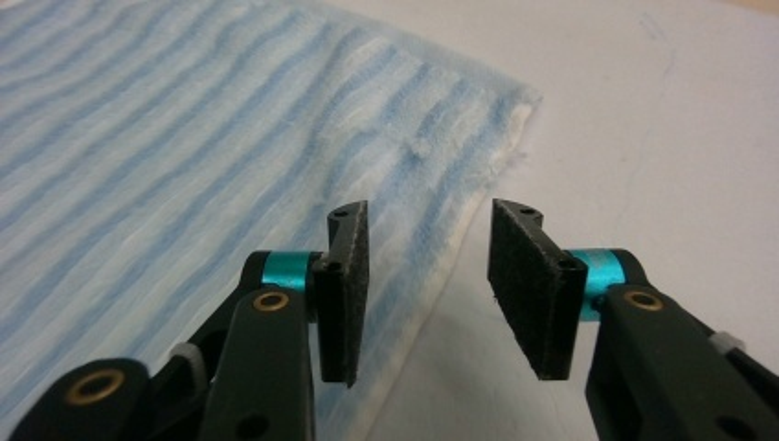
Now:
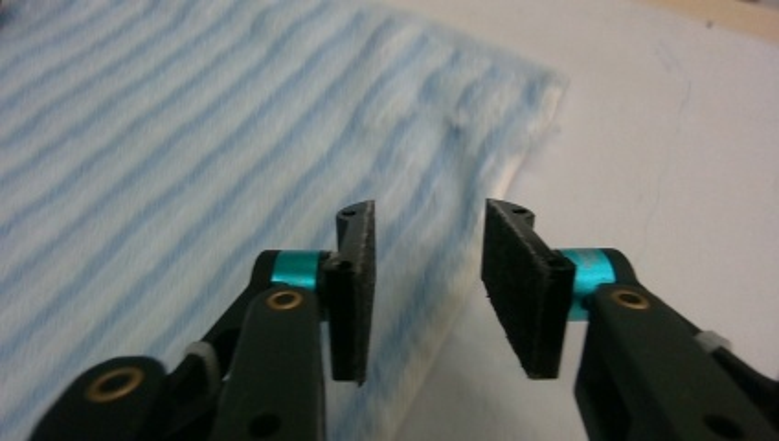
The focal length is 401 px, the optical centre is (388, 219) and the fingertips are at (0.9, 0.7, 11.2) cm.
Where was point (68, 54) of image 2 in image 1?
[24, 76]
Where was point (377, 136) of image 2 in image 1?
[335, 150]
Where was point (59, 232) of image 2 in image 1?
[44, 230]
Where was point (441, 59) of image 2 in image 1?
[409, 72]
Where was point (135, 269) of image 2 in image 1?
[113, 268]
